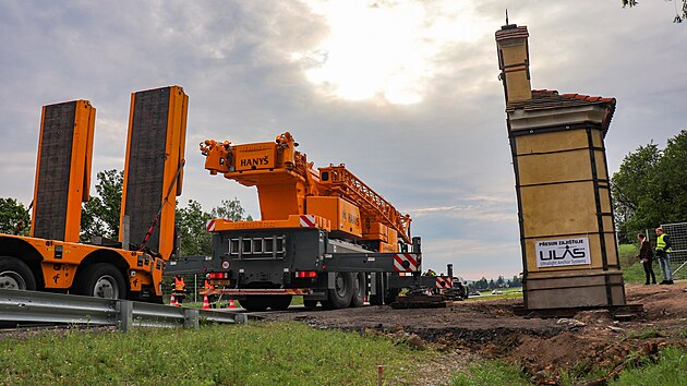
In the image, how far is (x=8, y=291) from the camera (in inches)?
232

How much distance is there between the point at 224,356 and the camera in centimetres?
576

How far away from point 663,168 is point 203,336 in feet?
158

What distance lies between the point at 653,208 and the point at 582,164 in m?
39.5

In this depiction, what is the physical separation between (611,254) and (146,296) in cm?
902

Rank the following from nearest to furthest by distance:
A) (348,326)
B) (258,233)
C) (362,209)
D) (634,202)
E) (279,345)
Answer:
(279,345)
(348,326)
(258,233)
(362,209)
(634,202)

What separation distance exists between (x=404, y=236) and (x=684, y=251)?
36.7 feet

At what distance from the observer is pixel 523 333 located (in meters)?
8.49

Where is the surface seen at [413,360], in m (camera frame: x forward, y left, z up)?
(7.15, -0.87, -2.07)

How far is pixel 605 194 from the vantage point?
36.6ft

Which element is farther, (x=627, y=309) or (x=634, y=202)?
(x=634, y=202)

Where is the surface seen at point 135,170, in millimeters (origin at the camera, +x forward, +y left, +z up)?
(12422, 4467, 481)

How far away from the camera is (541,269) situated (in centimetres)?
1124

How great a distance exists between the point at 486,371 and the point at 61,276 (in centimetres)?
667

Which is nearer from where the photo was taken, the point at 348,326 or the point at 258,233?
the point at 348,326

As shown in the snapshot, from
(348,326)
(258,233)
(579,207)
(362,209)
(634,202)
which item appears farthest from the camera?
(634,202)

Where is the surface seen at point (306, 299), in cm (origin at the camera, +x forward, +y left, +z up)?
(1424, 90, -262)

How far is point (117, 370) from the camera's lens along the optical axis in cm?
490

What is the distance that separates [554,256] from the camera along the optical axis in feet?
36.7

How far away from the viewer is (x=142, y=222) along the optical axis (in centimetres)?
1205

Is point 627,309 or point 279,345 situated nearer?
point 279,345

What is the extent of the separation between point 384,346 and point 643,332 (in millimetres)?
3283

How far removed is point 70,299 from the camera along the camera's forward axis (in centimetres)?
648
